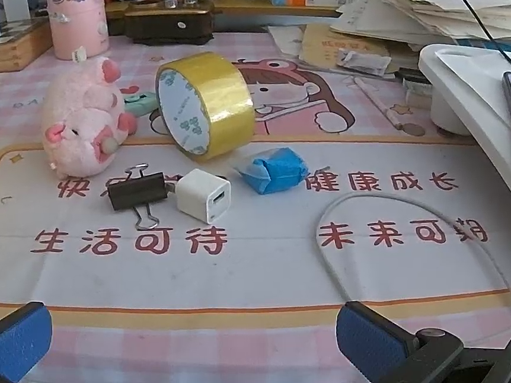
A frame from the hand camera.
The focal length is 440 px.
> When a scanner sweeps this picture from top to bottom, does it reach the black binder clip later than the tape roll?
yes
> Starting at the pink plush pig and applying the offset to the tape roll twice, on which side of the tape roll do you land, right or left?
right
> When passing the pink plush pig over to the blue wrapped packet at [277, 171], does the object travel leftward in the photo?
no
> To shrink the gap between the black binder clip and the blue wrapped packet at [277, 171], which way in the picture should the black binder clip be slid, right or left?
right
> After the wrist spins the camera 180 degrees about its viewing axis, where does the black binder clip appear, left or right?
right
